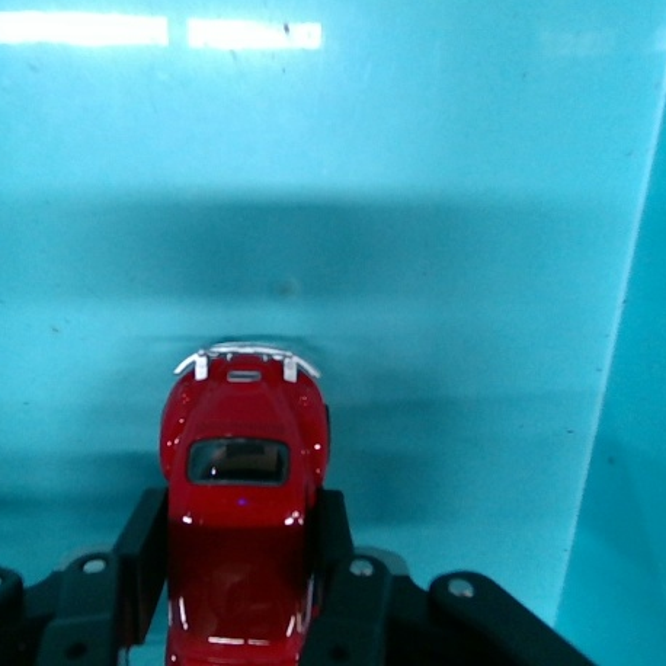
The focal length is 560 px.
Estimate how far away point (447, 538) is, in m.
0.20
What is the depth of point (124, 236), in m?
0.16
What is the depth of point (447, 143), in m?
0.16
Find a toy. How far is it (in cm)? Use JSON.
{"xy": [243, 455], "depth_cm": 13.8}
